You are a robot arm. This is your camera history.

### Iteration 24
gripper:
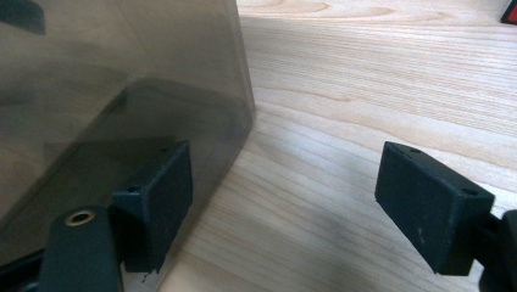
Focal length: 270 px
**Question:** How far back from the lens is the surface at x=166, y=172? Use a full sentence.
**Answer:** Seen from the camera, the surface at x=166, y=172 lies at a depth of 3.1 in.


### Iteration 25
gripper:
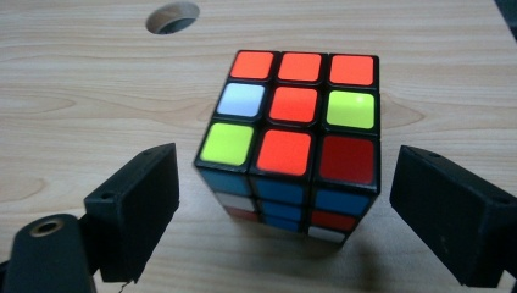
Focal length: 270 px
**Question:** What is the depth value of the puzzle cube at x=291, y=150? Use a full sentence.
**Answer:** The camera is separated from the puzzle cube at x=291, y=150 by 3.4 in.

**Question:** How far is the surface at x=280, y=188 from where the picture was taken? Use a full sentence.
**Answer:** Looking through the camera, the surface at x=280, y=188 is about 3.4 in away.

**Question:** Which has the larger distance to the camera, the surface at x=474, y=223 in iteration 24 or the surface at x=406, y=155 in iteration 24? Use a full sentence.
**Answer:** Between the surface at x=406, y=155 in iteration 24 and the surface at x=474, y=223 in iteration 24, the one that lies farther from the camera is the surface at x=406, y=155 in iteration 24.


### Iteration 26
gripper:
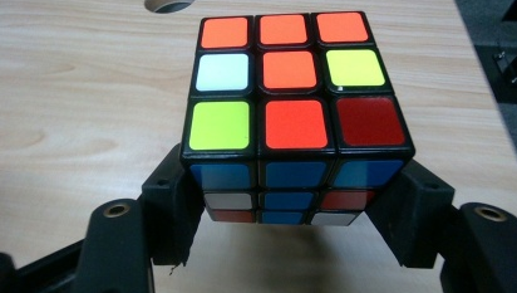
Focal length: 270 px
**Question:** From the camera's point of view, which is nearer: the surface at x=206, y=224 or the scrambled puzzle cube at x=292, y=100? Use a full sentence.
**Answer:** Between the surface at x=206, y=224 and the scrambled puzzle cube at x=292, y=100, the one closer to the camera is the scrambled puzzle cube at x=292, y=100.

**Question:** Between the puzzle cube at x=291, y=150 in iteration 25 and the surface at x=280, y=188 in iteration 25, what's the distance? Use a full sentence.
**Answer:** As the crow flies, the puzzle cube at x=291, y=150 in iteration 25 to the surface at x=280, y=188 in iteration 25 is 0.5 in.

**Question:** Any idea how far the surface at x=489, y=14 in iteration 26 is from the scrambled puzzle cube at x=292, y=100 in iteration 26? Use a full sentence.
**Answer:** A straight line from the surface at x=489, y=14 in iteration 26 to the scrambled puzzle cube at x=292, y=100 in iteration 26 would be 64.1 in long.


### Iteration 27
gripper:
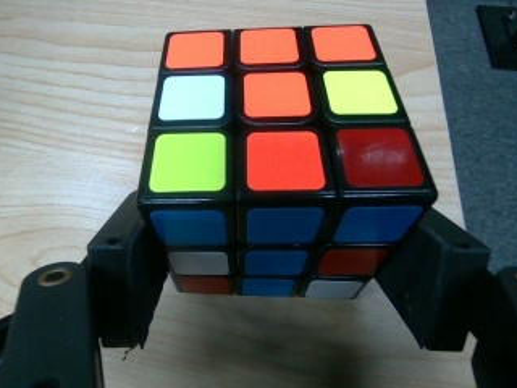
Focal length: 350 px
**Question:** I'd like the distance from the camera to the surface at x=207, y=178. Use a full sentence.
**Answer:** The surface at x=207, y=178 lies at roughly 2.4 in from the camera.

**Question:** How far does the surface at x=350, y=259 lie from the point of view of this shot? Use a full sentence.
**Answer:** The distance between the lens and the surface at x=350, y=259 is 3.1 in.

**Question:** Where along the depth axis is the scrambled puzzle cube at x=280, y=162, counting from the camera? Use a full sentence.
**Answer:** Relative to the camera, the scrambled puzzle cube at x=280, y=162 sits at a depth of 2.4 in.


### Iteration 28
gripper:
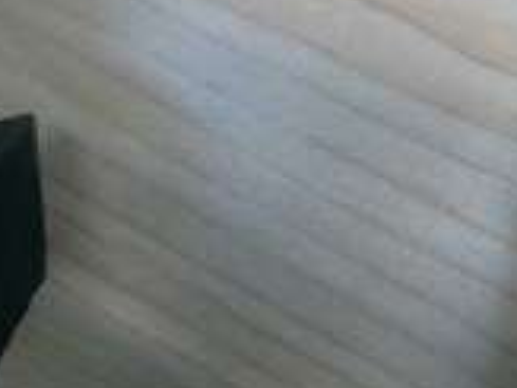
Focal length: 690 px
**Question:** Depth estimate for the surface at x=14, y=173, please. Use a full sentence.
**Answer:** The camera is separated from the surface at x=14, y=173 by 3.2 in.

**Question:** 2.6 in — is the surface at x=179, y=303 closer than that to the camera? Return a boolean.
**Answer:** false

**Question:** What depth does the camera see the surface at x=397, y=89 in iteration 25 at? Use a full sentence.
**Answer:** The surface at x=397, y=89 in iteration 25 has a depth from the camera of 6.3 in.

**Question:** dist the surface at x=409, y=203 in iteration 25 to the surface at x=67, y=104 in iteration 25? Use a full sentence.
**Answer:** The surface at x=409, y=203 in iteration 25 and the surface at x=67, y=104 in iteration 25 are 8.8 in apart.


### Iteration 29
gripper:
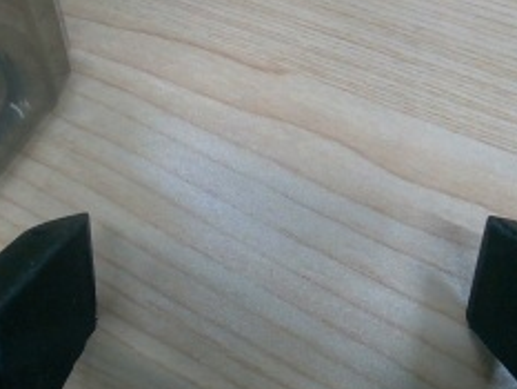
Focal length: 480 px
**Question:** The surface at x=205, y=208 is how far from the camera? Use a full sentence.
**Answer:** The surface at x=205, y=208 has a depth from the camera of 4.5 in.

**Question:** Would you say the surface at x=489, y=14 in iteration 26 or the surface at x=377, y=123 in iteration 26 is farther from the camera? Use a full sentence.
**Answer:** Between the surface at x=377, y=123 in iteration 26 and the surface at x=489, y=14 in iteration 26, the one that lies farther from the camera is the surface at x=489, y=14 in iteration 26.

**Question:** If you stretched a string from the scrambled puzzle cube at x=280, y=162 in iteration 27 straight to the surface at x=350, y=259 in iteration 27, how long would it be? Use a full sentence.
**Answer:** The direct distance between the scrambled puzzle cube at x=280, y=162 in iteration 27 and the surface at x=350, y=259 in iteration 27 works out to 1.2 in.

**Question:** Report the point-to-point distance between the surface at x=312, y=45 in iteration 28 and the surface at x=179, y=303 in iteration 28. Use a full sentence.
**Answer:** Between the surface at x=312, y=45 in iteration 28 and the surface at x=179, y=303 in iteration 28, the distance is 1.9 in.

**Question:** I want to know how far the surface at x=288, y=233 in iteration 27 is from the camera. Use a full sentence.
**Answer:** Looking through the camera, the surface at x=288, y=233 in iteration 27 is about 2.7 in away.

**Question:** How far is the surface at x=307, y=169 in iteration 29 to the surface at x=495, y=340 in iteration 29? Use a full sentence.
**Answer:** The surface at x=307, y=169 in iteration 29 and the surface at x=495, y=340 in iteration 29 are 2.2 in apart.

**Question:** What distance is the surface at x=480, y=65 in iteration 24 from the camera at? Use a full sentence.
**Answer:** The surface at x=480, y=65 in iteration 24 sits 6.1 in from the camera.

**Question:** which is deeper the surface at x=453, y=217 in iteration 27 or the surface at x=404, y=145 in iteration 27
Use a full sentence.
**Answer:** Checking the surface at x=453, y=217 in iteration 27 against the surface at x=404, y=145 in iteration 27, the farther from the camera turns out to be the surface at x=453, y=217 in iteration 27.

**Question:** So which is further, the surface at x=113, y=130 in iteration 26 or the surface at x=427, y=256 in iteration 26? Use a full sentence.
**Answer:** Of the surface at x=113, y=130 in iteration 26 and the surface at x=427, y=256 in iteration 26, the more distant from the viewpoint is the surface at x=113, y=130 in iteration 26.

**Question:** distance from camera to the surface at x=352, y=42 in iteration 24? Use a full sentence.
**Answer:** Seen from the camera, the surface at x=352, y=42 in iteration 24 lies at a depth of 7.5 in.

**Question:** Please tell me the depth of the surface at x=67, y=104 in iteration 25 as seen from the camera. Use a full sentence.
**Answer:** The surface at x=67, y=104 in iteration 25 has a depth from the camera of 7.6 in.

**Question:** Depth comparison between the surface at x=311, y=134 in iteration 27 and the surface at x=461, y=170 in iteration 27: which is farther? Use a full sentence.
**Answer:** Comparing the surface at x=461, y=170 in iteration 27 and the surface at x=311, y=134 in iteration 27, the more distant object is the surface at x=461, y=170 in iteration 27.

